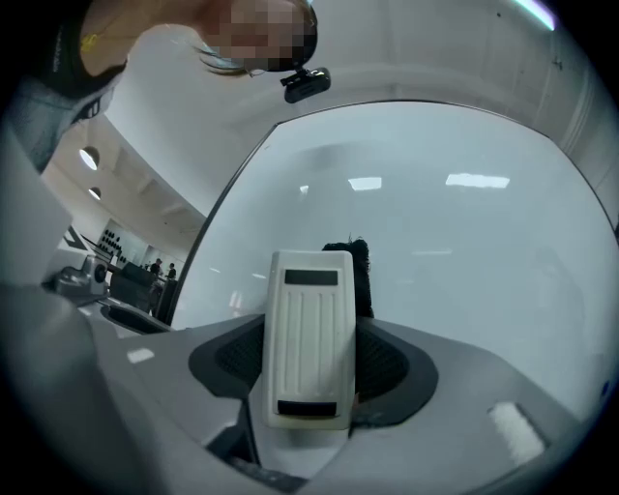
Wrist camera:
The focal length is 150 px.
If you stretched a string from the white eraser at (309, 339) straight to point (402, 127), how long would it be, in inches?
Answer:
13.9 in.
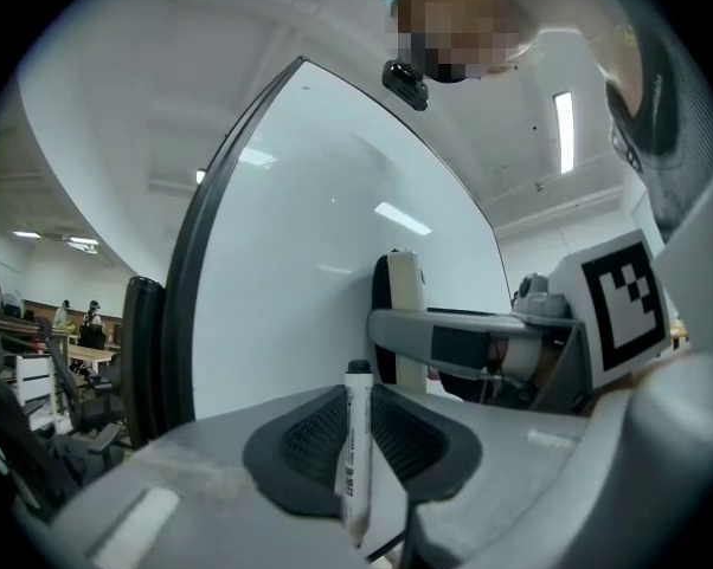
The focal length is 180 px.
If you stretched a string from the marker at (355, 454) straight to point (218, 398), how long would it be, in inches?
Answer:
3.6 in.
